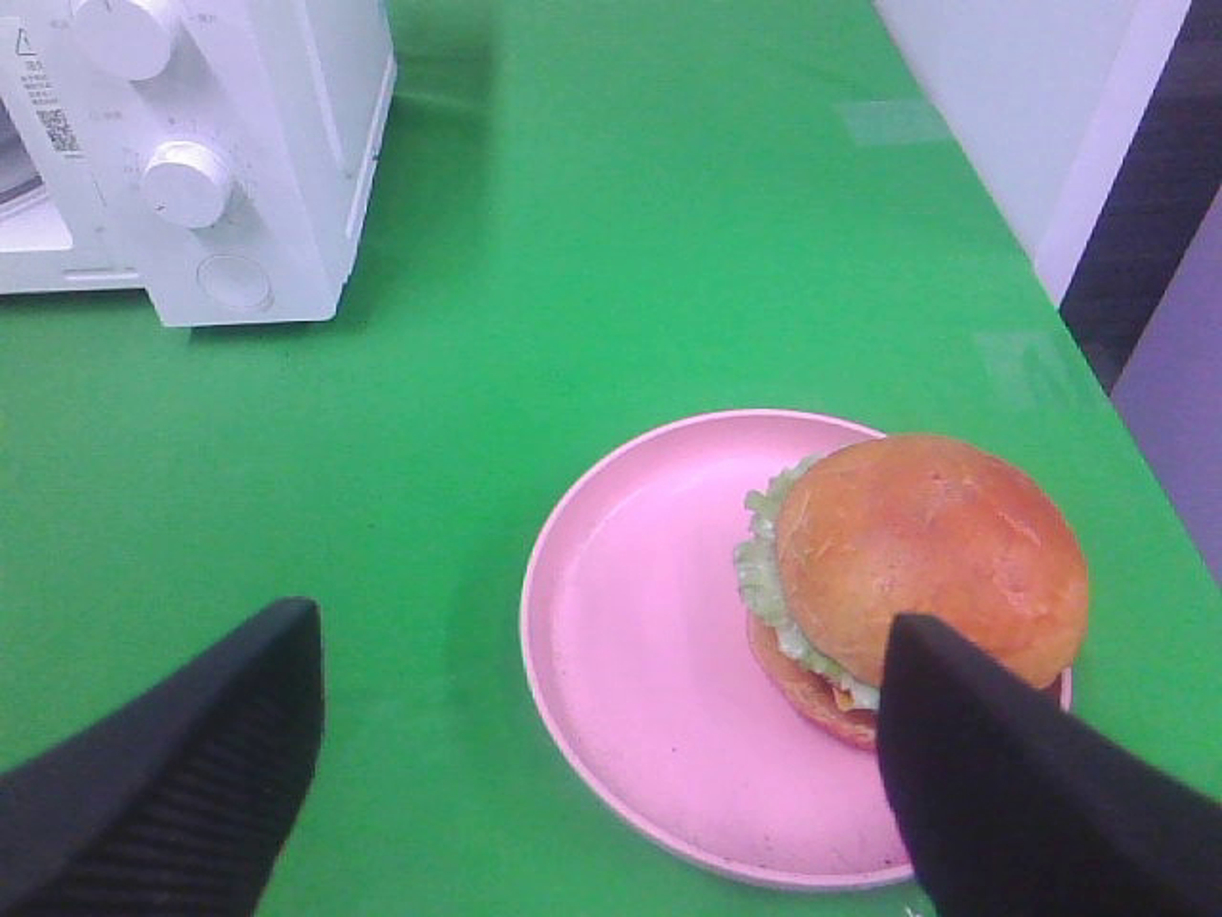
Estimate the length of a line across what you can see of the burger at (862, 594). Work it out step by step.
True span ~ 12.1 cm
Edges: (749, 635), (1066, 523)
Span in the image = sqrt((1066 - 749)**2 + (635 - 523)**2) = 336 px
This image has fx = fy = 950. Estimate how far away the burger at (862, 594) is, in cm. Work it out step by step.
Distance = focal length * true span / span in the image = 950 * 12.1 / 336 = 34.2 cm
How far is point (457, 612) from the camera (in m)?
0.411
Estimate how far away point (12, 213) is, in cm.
52.6
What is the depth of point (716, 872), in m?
0.329
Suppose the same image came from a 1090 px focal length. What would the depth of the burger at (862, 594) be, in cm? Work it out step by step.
Distance = focal length * true span / span in the image = 1090 * 12.1 / 336 = 39.3 cm
